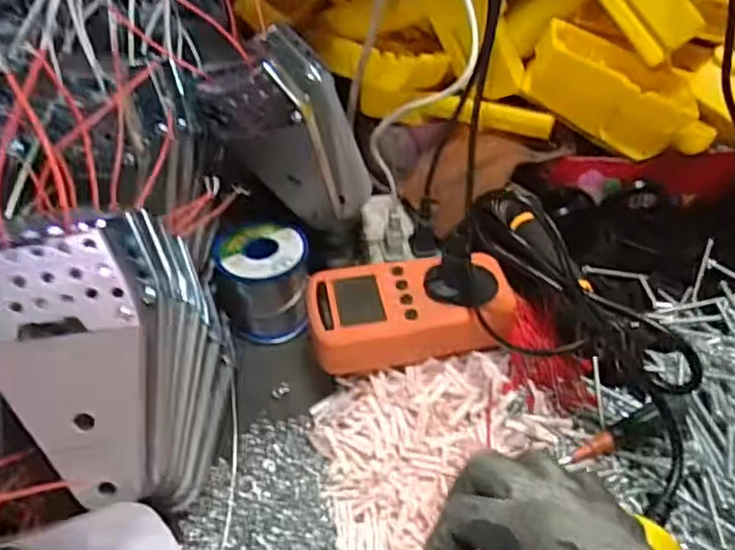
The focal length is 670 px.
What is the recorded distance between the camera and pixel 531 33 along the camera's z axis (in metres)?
0.50

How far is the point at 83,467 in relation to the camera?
0.973 feet

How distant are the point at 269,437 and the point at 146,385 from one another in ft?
0.45

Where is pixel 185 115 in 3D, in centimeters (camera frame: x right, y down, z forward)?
(-11.2, -9.8, 41.3)

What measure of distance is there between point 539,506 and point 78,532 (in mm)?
222

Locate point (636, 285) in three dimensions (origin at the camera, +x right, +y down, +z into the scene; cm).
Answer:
(19.3, 0.7, 47.9)

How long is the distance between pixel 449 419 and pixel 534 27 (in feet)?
0.97

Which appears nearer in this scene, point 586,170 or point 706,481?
point 706,481

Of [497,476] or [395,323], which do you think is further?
[395,323]

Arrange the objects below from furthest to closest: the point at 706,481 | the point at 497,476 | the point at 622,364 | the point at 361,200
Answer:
the point at 361,200 → the point at 622,364 → the point at 706,481 → the point at 497,476

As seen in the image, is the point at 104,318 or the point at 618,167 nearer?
the point at 104,318

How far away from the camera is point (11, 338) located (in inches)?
10.74

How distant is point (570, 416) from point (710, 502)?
0.09 m

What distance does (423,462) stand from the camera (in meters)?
0.39

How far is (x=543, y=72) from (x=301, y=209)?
0.20 metres

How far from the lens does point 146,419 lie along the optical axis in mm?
305

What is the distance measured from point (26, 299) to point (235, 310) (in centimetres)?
22.3

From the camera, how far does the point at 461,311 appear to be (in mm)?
413

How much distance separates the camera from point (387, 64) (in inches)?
18.78

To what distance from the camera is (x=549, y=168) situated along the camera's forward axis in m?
0.51

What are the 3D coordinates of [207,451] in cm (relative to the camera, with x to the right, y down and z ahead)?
(-9.7, 10.7, 40.5)

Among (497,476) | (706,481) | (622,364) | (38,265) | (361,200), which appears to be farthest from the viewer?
(361,200)

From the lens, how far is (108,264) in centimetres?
26.4
